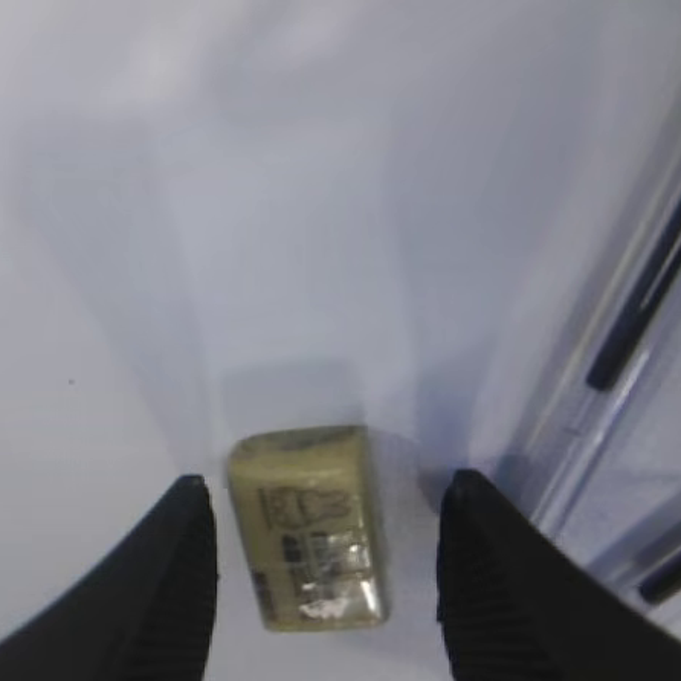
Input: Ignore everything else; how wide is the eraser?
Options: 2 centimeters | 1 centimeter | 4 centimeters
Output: 2 centimeters
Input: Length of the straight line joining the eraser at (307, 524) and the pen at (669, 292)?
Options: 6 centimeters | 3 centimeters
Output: 6 centimeters
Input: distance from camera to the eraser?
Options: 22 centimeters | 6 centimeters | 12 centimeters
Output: 12 centimeters
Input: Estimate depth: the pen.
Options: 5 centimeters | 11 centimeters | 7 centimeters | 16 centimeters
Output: 11 centimeters
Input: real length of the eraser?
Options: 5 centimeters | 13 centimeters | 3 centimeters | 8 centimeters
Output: 3 centimeters
